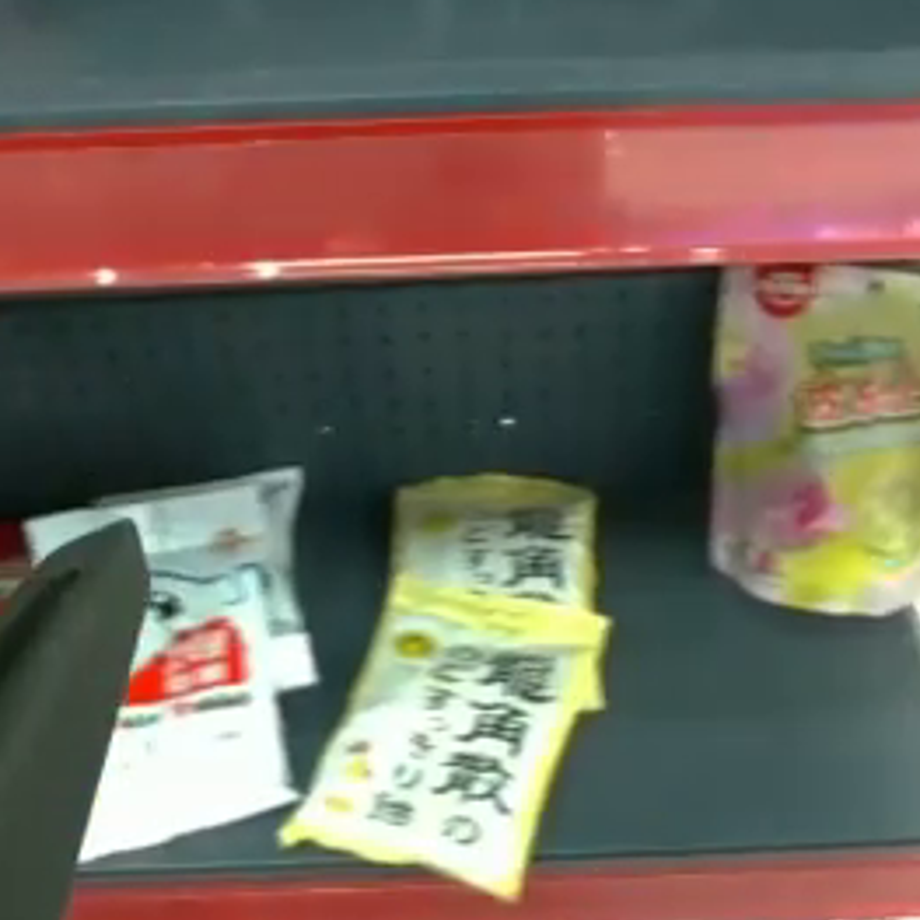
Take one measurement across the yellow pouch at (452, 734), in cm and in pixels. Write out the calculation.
Real size ≈ 12.3 cm
Opposite edges: (350, 699), (552, 768)
Apparent size = √((552 − 350)² + (768 − 699)²) = 213 px
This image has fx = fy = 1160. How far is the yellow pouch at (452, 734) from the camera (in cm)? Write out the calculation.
Distance from the camera = focal length × real size ÷ apparent size = 1160 × 12.3 ÷ 213 = 67.0 cm
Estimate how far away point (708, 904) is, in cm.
64.3
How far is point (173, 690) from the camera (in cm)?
65.4
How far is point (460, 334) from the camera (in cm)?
71.5
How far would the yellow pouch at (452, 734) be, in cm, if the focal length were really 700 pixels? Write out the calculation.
Distance from the camera = focal length × real size ÷ apparent size = 700 × 12.3 ÷ 213 = 40.4 cm
